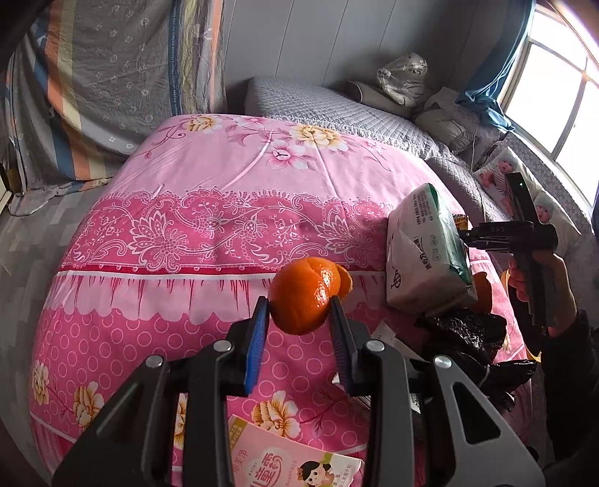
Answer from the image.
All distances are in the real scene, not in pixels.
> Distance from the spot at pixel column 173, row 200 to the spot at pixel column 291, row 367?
242 mm
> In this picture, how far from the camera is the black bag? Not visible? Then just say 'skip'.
157 mm
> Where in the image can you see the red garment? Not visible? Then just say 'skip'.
skip
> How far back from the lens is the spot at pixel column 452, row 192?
967 mm
